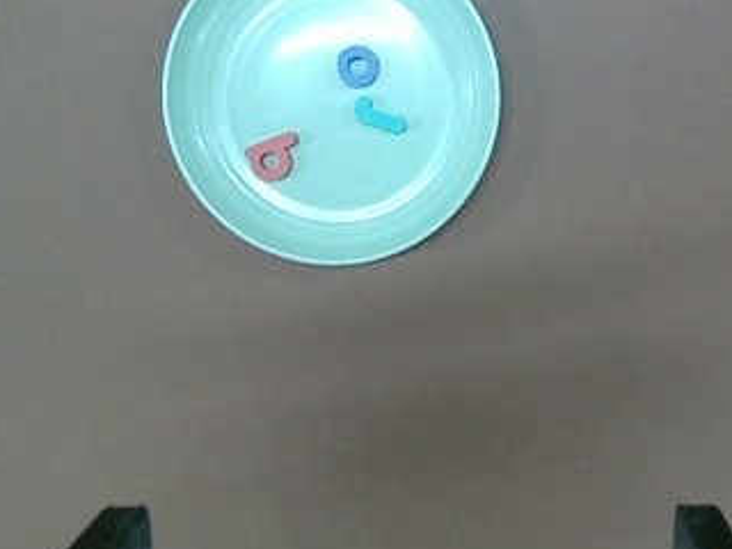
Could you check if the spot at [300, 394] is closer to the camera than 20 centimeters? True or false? false
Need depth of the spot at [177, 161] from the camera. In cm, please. The camera is 53.1 centimeters from the spot at [177, 161].
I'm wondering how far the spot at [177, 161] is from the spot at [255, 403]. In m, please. Straight line: 0.163 meters.
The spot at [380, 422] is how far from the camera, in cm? It's 58.0 centimeters away.
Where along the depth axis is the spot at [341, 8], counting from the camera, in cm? The depth is 52.4 centimeters.
